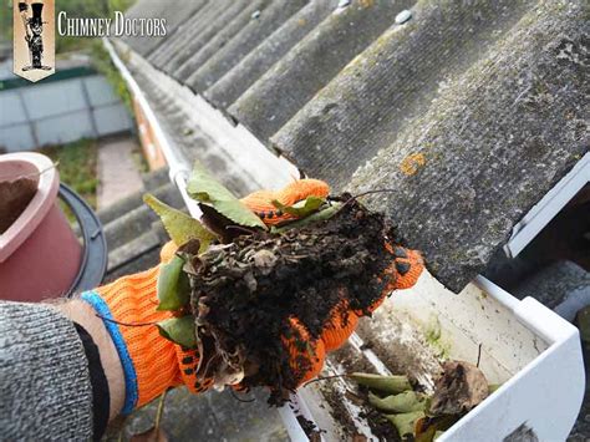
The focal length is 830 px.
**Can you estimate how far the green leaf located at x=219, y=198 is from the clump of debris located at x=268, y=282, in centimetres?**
8.2

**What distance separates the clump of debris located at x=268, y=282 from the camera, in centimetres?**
48.9

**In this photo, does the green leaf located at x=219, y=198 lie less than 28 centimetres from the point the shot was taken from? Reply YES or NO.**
NO

